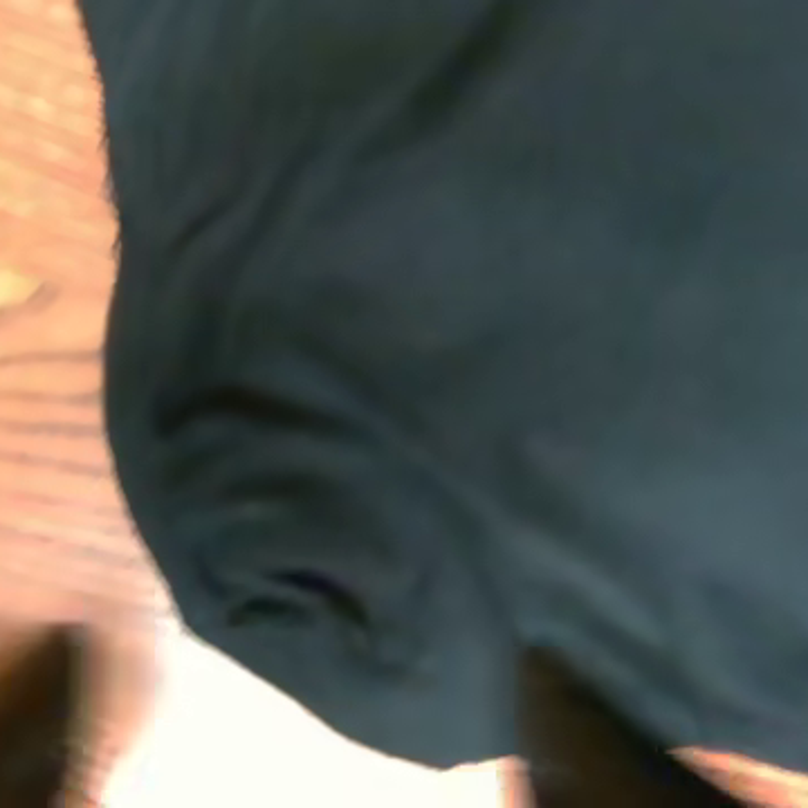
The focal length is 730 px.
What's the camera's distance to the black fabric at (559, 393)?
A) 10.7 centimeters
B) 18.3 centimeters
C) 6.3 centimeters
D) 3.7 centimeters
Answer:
B
